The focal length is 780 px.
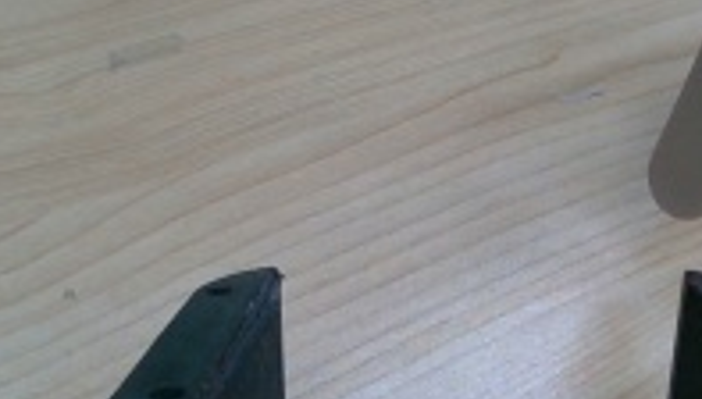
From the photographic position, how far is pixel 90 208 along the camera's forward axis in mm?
180

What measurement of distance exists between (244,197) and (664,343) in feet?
0.329

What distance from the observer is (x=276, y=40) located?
0.785 feet

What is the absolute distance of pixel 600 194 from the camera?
194 millimetres

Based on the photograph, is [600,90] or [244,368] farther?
[600,90]

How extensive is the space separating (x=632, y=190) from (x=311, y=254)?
0.085 m

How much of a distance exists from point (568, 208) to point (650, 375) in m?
0.051

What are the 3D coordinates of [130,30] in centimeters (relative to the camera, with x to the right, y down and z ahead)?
(-6.4, -4.9, 23.9)

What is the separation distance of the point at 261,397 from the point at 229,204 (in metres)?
0.099

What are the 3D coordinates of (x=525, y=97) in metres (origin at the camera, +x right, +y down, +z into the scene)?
(0.051, -0.029, 0.225)

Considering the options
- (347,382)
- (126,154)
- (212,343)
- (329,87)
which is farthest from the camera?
(329,87)

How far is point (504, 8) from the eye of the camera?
26.4cm

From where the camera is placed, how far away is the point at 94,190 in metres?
0.185

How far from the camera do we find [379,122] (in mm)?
211

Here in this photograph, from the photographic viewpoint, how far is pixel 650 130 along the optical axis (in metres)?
0.216

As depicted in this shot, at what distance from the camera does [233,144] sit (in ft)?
0.659

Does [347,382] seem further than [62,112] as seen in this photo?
No

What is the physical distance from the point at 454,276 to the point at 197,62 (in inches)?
4.09

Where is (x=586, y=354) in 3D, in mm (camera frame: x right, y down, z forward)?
(49, 32, 154)

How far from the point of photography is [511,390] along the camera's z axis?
14.7cm

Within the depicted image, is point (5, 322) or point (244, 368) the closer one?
point (244, 368)

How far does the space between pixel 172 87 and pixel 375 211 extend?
72mm

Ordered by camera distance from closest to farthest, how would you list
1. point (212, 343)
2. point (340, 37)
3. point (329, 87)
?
point (212, 343), point (329, 87), point (340, 37)
